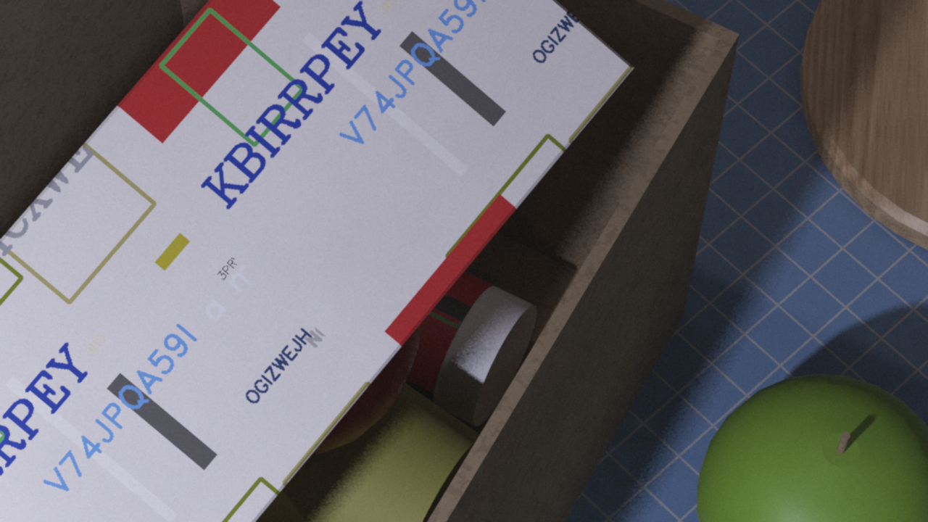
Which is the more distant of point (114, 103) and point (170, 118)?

Point (114, 103)

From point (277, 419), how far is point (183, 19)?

Approx. 28.5 centimeters

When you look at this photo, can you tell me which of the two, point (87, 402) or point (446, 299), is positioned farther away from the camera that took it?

Point (446, 299)

